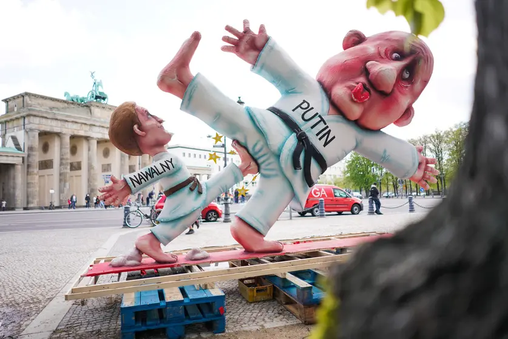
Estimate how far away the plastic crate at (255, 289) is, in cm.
370.5
